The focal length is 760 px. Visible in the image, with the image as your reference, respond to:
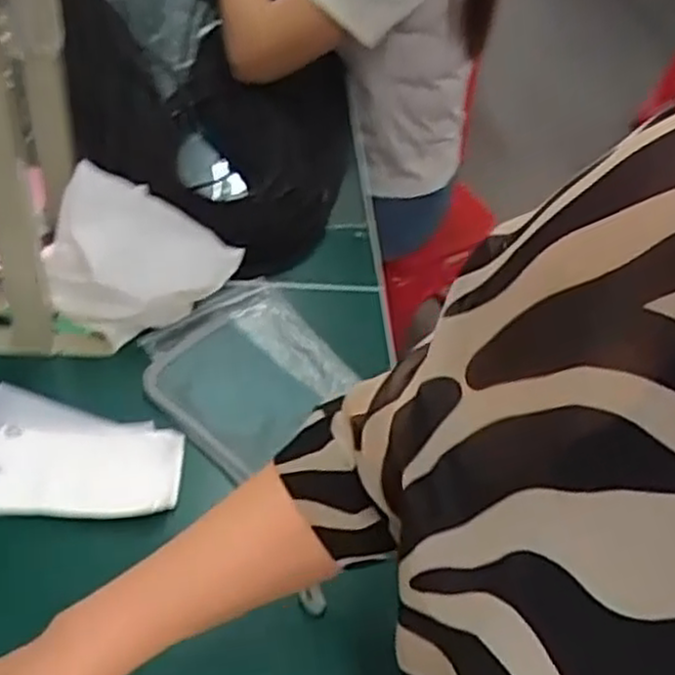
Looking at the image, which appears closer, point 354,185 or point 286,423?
point 286,423

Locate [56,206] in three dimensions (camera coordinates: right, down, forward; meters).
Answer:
(-0.297, -0.137, 0.780)

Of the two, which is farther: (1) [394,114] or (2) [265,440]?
(1) [394,114]

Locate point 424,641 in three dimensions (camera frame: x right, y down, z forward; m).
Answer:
(0.042, 0.148, 0.368)

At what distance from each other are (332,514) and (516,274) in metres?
0.187

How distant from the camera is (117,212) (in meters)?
0.672

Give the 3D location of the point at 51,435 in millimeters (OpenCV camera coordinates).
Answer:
(-237, 81, 607)

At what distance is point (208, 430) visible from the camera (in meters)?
0.633

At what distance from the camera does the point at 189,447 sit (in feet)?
2.062

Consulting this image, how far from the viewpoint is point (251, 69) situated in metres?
1.015

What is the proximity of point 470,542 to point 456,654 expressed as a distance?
0.058m

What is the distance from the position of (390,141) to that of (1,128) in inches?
26.38

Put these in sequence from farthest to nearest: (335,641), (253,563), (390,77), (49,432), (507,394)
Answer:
(390,77) > (49,432) > (335,641) > (253,563) > (507,394)

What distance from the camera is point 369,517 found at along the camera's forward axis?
1.351ft

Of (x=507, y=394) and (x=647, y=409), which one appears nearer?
(x=647, y=409)

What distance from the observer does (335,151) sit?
1.105m

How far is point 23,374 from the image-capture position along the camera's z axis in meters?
0.642

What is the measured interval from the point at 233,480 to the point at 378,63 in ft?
2.253

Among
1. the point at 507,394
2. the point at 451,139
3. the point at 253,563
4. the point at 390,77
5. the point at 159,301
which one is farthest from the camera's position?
the point at 451,139

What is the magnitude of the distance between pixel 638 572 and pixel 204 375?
1.605ft

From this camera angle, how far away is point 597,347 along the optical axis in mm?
241

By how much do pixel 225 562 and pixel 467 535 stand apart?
14.3 centimetres

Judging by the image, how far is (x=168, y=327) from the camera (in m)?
0.702
